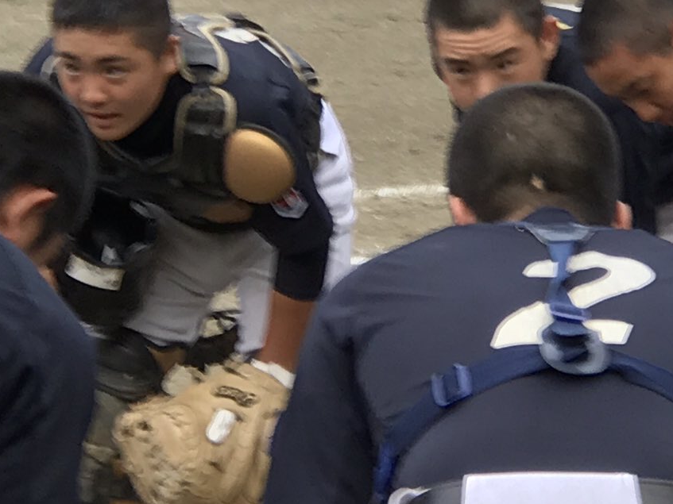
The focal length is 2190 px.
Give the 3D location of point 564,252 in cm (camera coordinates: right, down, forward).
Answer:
(35, 0, 334)

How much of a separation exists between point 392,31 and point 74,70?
6321 millimetres

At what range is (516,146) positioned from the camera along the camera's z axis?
360 cm

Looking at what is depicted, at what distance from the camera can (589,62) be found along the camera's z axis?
531cm

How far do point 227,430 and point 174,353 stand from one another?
0.89 meters

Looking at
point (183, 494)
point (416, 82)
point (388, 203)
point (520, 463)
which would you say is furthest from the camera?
point (416, 82)

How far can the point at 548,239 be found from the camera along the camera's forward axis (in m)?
3.38

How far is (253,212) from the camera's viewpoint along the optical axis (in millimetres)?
5231

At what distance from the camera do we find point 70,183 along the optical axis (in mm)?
3552

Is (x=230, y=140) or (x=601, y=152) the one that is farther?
(x=230, y=140)

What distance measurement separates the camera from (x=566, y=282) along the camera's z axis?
333cm

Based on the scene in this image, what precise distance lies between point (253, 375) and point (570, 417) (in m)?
1.79

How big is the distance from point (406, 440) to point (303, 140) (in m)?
2.02

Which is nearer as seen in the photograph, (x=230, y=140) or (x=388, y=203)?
(x=230, y=140)

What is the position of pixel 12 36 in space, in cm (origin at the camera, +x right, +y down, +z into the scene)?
(-162, -108, 1098)

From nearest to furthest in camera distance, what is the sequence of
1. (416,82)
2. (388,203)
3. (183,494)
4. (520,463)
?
(520,463) < (183,494) < (388,203) < (416,82)

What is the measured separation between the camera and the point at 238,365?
4.97 meters

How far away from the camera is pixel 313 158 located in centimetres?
538

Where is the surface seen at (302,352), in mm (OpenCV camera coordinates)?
(-55, 161, 3562)

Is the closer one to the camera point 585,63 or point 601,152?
point 601,152

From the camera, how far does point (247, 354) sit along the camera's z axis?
5.61 m

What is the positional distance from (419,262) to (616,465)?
48 cm

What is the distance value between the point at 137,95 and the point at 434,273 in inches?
67.6
